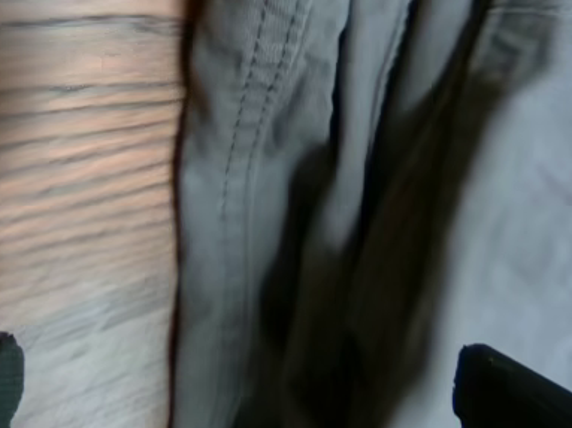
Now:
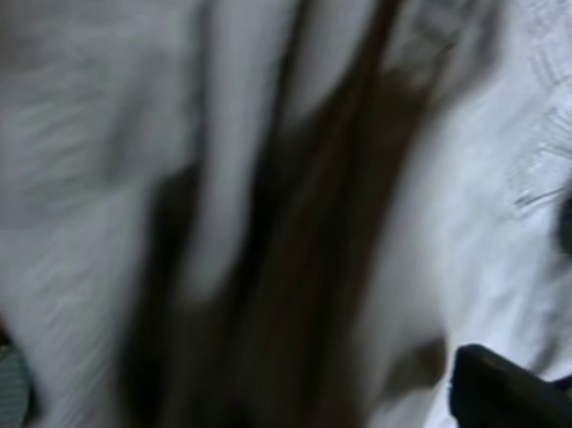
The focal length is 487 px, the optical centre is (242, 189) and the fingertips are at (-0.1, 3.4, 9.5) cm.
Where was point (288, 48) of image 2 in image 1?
[397, 62]
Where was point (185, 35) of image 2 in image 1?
[332, 50]
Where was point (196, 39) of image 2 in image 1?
[336, 54]
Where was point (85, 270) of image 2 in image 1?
[249, 210]
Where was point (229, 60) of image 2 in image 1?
[360, 67]
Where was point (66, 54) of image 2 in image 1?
[256, 59]
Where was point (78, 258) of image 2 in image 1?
[245, 201]
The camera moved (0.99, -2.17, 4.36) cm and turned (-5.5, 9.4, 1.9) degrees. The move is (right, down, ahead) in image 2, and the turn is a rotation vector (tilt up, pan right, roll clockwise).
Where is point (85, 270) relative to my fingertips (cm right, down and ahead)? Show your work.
In image 1: (249, 210)
Lens distortion: small
With the camera's turn undone = (249, 210) rotated by (5.5, -9.4, -1.9) degrees = (168, 164)
Shift in y = 164 - 270 = -106 px
Pixels from centre = 164 - 189 = -25 px
Depth = (focal length * move down - pixels from centre * move ahead) / shift = (487 * (-2.17) - (-25) * 4.36) / (-106) = (-1056.79 - (-109)) / (-106) = -947.79 / (-106) = 8.9 cm
Right of the camera = (x - centre x) * depth / focal length = (85 - 242) * 8.9 / 487 = -2.9 cm
Down from the camera = (y - centre y) * depth / focal length = (270 - 189) * 8.9 / 487 = 1.5 cm
From the fingertips = (right, down, depth) - fingertips = (-2.9, 1.5, 8.9) - (-0.1, 3.4, 9.5) = (-2.8, -1.9, -0.6) cm
Between the fingers? no
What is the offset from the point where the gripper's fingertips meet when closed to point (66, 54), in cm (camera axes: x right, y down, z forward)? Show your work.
In image 1: (256, 59)
Lens distortion: small
With the camera's turn undone = (256, 59) rotated by (5.5, -9.4, -1.9) degrees = (169, 7)
Shift in x = 169 - 66 = 103 px
Pixels from centre = 169 - 242 = -73 px
Depth = (focal length * move right - pixels from centre * move ahead) / shift = (487 * 0.99 - (-73) * 4.36) / 103 = (482.13 - (-318.28)) / 103 = 800.41 / 103 = 7.8 cm
Right of the camera = (x - centre x) * depth / focal length = (66 - 242) * 7.8 / 487 = -2.8 cm
Down from the camera = (y - centre y) * depth / focal length = (54 - 189) * 7.8 / 487 = -2.2 cm
From the fingertips = (right, down, depth) - fingertips = (-2.8, -2.2, 7.8) - (-0.1, 3.4, 9.5) = (-2.7, -5.6, -1.7) cm
Between the fingers? no
